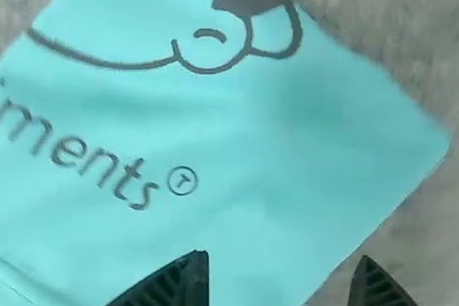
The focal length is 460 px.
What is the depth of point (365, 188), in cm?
20.1
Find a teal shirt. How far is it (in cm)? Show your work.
Location: (211, 120)
Edges: (2, 55), (305, 301)
Size in pixels = sqrt((305 - 2)^2 + (301 - 55)^2) = 390 px
True size: about 16.8 cm
Distance from the camera = focal length * true size / size in pixels = 460 * 16.8 / 390 = 19.8 cm
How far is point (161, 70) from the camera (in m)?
0.189
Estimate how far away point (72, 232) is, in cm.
20.1
